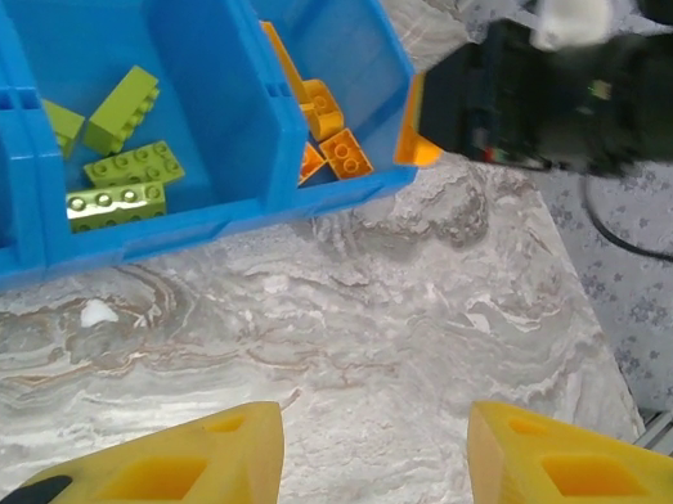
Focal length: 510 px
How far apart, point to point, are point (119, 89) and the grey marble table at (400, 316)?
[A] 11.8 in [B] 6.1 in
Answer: A
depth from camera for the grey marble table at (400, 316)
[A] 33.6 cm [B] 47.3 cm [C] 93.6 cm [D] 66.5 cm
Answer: B
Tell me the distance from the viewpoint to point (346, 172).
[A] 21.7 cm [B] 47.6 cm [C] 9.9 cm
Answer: B
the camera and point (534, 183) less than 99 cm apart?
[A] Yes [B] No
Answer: A
